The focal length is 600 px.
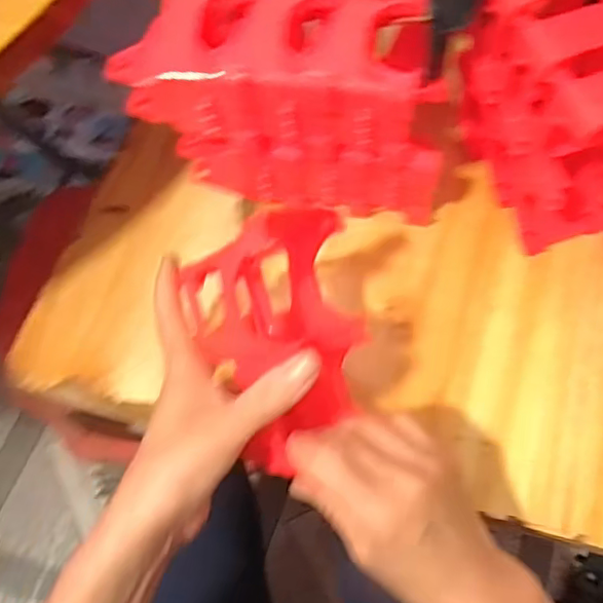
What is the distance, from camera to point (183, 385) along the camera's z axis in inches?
12.92

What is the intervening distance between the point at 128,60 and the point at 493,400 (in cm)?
32.9

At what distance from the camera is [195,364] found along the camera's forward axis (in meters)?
0.336

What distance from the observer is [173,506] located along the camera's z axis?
301 millimetres

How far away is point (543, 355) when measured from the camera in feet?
1.399

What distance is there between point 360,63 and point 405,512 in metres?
0.257

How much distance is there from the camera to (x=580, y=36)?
359 millimetres

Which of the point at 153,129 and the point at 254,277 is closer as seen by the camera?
the point at 254,277

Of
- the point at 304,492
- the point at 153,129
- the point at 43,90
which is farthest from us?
the point at 43,90

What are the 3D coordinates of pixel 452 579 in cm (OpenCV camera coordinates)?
(7.5, 13.8, 28.8)

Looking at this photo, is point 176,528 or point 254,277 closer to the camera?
point 176,528

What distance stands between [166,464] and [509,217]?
318 mm

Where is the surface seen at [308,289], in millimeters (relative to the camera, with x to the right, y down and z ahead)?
(6, -7, 392)

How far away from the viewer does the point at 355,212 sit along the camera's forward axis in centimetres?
47.2

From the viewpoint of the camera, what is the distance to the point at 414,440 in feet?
1.067

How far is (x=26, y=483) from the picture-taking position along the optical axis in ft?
3.150

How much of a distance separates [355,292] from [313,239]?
0.302ft

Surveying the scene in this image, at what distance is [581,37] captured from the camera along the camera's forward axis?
359 millimetres

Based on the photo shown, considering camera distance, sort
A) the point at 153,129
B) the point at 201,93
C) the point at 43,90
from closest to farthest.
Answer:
the point at 201,93, the point at 153,129, the point at 43,90

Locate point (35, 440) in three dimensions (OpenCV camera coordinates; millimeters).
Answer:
(-411, 218, 978)

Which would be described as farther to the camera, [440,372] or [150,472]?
[440,372]

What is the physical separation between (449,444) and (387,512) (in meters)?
0.133

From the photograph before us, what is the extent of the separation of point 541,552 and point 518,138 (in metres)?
0.680
